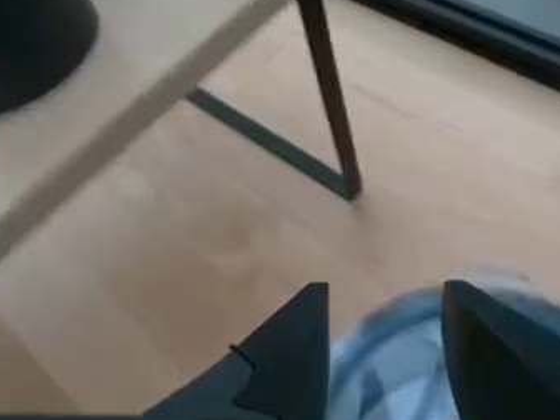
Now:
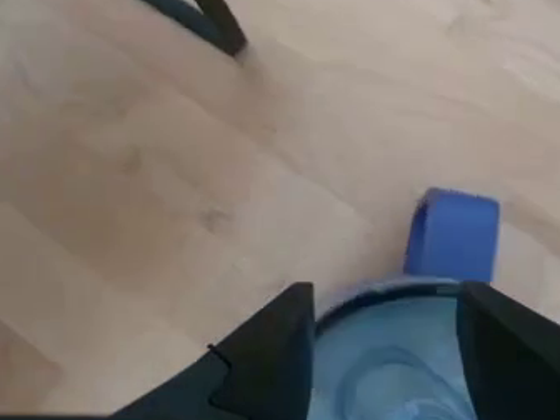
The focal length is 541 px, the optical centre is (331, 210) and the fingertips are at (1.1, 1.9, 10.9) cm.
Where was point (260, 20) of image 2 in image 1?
[373, 173]
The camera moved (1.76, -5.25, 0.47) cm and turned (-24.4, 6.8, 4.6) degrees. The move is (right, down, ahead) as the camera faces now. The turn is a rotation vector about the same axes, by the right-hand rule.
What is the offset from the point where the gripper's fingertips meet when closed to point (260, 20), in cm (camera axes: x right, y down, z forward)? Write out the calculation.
Match in image 1: (373, 173)
Lens distortion: small
With the camera's turn undone = (373, 173) rotated by (24.4, -6.8, -4.6) degrees = (295, -82)
Parallax in y = -82 - 20 = -102 px
Pixels from centre = -82 - 210 = -292 px
Depth = (focal length * move down - pixels from centre * move ahead) / parallax = (541 * (-5.25) - (-292) * 0.47) / (-102) = (-2840.25 - (-137.24)) / (-102) = -2703.01 / (-102) = 26.5 cm
Right of the camera = (x - centre x) * depth / focal length = (260 - 331) * 26.5 / 541 = -3.5 cm
Down from the camera = (y - centre y) * depth / focal length = (20 - 210) * 26.5 / 541 = -9.3 cm
From the fingertips = (right, down, depth) - fingertips = (-3.5, -9.3, 26.5) - (1.1, 1.9, 10.9) = (-4.6, -11.2, 15.6) cm
Between the fingers? no
